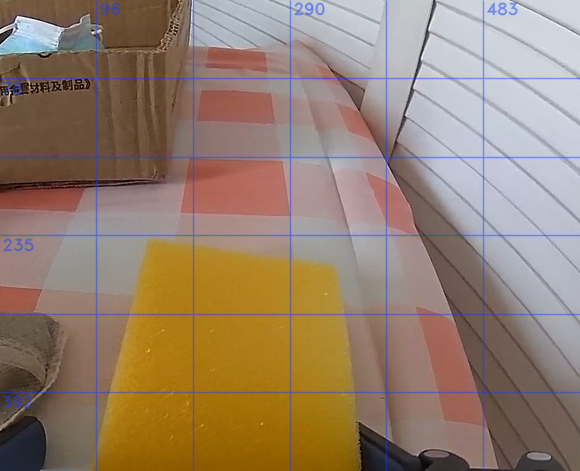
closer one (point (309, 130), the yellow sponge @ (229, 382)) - The yellow sponge @ (229, 382).
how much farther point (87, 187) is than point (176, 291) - 11.0 cm.
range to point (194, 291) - 13.3 cm.
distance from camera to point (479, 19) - 28.0 cm.
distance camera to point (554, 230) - 26.6 cm.
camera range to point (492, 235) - 31.4 cm.
